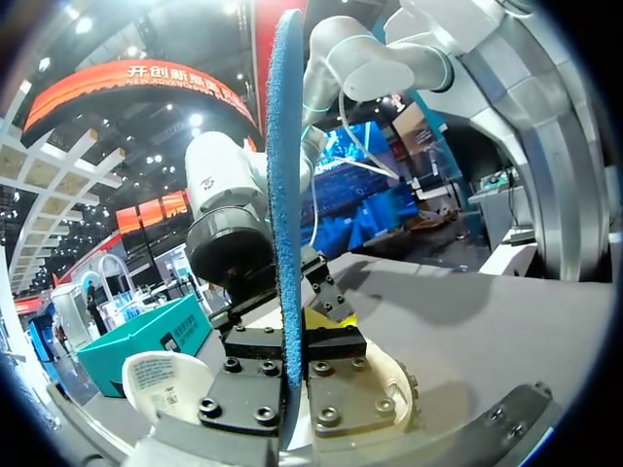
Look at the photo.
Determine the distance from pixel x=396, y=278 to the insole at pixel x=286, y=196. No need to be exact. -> 0.45 m
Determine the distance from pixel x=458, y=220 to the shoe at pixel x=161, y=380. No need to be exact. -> 3.80 m
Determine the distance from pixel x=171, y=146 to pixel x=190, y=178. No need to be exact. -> 5.92 m
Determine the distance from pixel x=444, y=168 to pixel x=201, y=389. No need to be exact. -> 2.63 m
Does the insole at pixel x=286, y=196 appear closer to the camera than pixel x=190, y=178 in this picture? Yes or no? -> yes
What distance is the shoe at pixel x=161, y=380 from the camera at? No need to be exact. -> 0.08 m
